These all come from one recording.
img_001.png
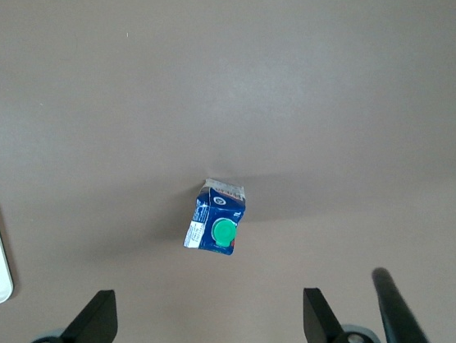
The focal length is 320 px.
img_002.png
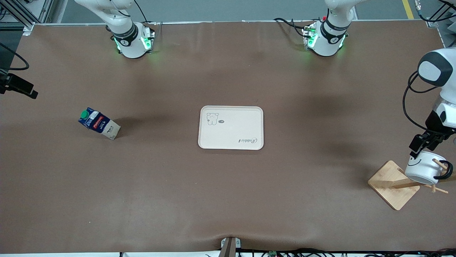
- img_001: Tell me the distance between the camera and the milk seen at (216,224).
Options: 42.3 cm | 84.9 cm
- 42.3 cm
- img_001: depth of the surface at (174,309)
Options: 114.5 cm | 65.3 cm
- 65.3 cm
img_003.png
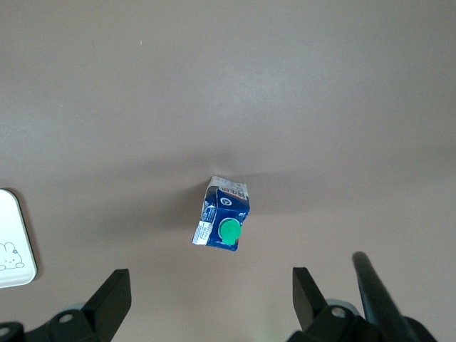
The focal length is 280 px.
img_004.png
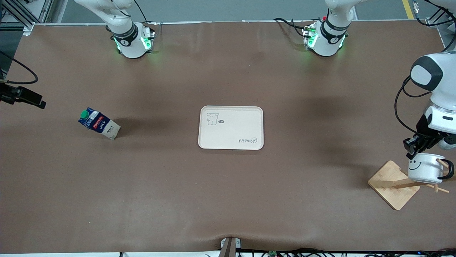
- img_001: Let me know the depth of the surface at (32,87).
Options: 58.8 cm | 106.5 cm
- 58.8 cm
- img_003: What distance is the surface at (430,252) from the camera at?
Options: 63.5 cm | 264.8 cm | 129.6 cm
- 63.5 cm
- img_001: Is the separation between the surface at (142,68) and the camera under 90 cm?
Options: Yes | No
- Yes
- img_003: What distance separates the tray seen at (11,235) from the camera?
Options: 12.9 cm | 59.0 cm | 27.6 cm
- 59.0 cm
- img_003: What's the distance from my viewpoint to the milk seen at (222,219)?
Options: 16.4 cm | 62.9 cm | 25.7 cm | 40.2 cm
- 40.2 cm
